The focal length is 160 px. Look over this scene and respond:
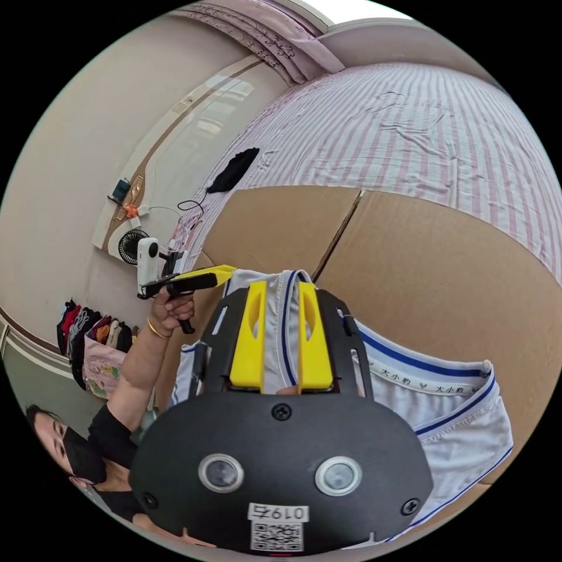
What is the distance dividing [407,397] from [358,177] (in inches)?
16.40

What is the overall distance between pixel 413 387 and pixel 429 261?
0.516ft

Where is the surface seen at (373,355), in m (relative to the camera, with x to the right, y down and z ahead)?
(0.115, 0.089, 0.176)

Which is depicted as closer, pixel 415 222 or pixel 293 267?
pixel 415 222

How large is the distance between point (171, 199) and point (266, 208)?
115.1 cm

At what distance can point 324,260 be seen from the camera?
0.264m

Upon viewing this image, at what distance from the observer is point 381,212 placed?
0.720 feet

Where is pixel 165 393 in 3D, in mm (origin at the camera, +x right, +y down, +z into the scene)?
(-560, 520, 559)

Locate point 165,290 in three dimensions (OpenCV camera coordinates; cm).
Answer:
(-25.5, 1.2, 30.7)

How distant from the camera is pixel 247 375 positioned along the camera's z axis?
61 mm

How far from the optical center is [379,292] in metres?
0.196

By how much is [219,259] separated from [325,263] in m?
0.368

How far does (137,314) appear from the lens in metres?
1.352

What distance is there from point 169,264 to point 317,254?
1.036 metres

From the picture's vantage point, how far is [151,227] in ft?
3.329

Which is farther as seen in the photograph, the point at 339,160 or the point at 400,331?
the point at 339,160

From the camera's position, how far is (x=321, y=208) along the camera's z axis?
301mm

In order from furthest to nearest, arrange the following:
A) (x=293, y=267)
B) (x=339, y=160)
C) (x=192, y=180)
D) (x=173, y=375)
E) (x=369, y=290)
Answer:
(x=192, y=180) → (x=173, y=375) → (x=339, y=160) → (x=293, y=267) → (x=369, y=290)

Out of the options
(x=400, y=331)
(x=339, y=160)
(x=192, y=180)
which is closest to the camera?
(x=400, y=331)

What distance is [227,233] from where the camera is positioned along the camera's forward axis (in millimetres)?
534

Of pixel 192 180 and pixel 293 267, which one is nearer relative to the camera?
pixel 293 267

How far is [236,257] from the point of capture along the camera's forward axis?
0.441 meters

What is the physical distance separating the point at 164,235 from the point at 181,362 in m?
1.119
